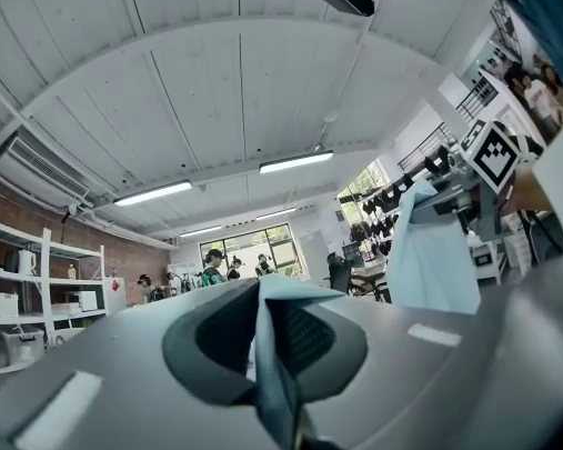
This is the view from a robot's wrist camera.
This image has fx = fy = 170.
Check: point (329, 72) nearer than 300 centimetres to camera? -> yes
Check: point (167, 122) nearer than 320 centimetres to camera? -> yes
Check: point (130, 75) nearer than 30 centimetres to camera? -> no
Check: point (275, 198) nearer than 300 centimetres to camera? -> no
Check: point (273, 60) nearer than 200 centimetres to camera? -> yes
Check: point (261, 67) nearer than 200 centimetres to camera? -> yes
